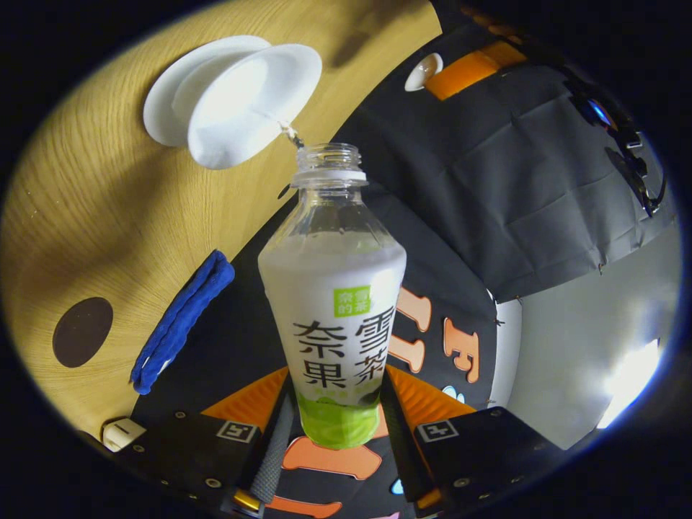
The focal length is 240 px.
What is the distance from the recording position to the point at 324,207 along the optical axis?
0.087 m

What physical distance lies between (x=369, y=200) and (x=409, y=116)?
0.429 m

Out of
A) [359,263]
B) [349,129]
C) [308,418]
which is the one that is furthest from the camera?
[349,129]

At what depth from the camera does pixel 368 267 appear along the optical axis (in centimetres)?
7.4

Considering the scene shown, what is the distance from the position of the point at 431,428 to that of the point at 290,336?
2.84 inches

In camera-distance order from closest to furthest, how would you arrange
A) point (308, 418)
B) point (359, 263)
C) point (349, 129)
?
point (359, 263) < point (308, 418) < point (349, 129)

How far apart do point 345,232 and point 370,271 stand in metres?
0.018

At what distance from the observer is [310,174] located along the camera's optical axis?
82 millimetres

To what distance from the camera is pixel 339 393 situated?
95 millimetres

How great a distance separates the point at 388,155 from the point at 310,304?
0.784 m

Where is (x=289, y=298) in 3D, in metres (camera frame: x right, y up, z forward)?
(-0.020, -0.015, 0.078)

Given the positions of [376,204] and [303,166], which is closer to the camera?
[303,166]

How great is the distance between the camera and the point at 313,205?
0.286 ft

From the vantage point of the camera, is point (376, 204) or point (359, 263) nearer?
point (359, 263)

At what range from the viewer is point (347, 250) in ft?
0.250

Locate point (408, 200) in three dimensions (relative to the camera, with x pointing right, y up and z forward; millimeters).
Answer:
(220, 234, 771)

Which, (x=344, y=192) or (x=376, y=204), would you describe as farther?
(x=376, y=204)

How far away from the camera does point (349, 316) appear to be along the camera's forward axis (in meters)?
0.079

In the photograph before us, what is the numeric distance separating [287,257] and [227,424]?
8.0 cm

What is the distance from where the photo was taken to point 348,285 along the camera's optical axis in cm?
7.3

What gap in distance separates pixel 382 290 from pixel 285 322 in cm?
4.1

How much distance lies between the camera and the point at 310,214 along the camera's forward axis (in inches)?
3.38

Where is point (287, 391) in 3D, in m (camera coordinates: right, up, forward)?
(-0.031, -0.080, 0.103)
